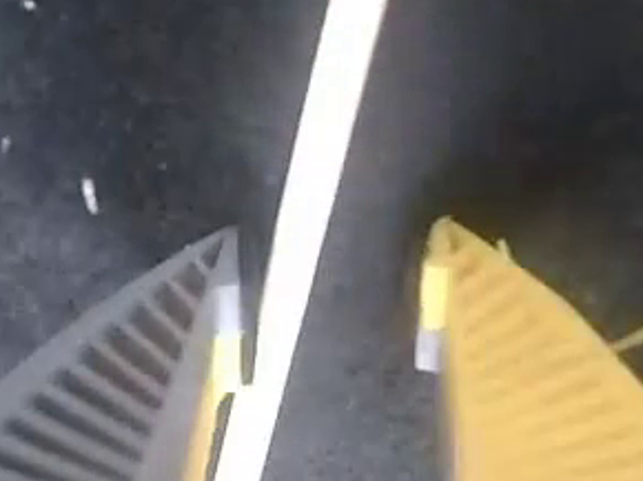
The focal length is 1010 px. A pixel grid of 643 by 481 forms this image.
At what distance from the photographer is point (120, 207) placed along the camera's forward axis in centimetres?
12.5

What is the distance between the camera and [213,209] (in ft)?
0.410

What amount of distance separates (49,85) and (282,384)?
0.051 m

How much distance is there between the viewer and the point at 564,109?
0.117m

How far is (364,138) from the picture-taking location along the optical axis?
119 millimetres

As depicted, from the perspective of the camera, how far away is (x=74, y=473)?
9.4cm

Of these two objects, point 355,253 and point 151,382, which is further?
point 355,253

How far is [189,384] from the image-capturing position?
0.107 meters

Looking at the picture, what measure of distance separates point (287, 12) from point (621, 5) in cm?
3.8

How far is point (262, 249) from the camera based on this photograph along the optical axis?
12.8 centimetres

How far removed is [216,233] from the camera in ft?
0.411

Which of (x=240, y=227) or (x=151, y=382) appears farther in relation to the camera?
(x=240, y=227)

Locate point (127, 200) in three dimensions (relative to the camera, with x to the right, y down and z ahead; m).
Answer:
(-0.024, -0.005, 0.125)

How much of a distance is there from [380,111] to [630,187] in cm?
3.2

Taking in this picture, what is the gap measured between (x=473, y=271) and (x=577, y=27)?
0.031m

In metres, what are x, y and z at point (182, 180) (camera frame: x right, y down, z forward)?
(-0.017, -0.007, 0.123)

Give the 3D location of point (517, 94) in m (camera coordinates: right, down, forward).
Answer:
(0.023, -0.017, 0.116)

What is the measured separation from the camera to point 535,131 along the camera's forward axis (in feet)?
0.388

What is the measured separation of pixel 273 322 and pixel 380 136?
3.0cm

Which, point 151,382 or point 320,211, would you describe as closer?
point 151,382

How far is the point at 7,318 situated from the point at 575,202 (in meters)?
0.074
